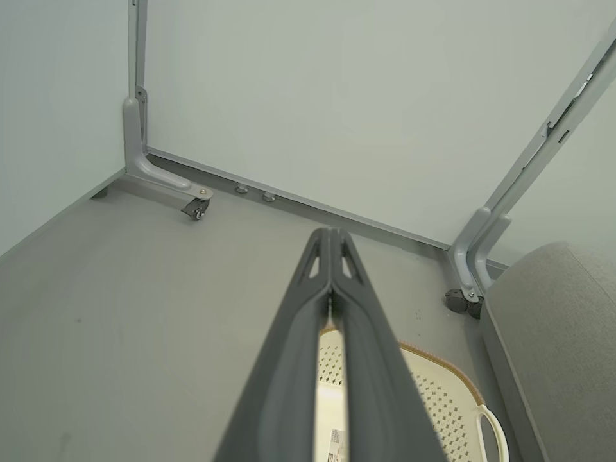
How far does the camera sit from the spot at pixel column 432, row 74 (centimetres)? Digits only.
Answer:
68.6
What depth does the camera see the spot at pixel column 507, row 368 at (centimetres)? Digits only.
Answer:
60.5
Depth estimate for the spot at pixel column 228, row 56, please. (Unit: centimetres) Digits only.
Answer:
71.0
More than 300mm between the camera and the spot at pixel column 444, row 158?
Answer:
yes
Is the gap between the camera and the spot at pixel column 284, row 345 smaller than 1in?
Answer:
no
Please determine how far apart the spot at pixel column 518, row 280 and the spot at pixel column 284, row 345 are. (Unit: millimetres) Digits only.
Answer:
752
